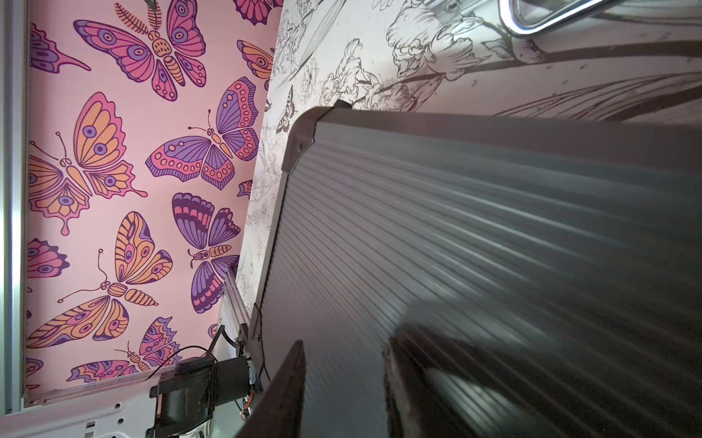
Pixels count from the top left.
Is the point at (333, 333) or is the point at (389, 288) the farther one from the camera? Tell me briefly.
the point at (333, 333)
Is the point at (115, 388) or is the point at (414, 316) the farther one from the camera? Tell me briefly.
the point at (115, 388)
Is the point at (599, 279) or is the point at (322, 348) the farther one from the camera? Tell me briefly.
the point at (322, 348)
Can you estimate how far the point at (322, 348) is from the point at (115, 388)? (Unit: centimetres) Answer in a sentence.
It's about 40 centimetres.
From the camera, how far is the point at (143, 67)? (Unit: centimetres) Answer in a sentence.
It's roughly 50 centimetres from the lens.
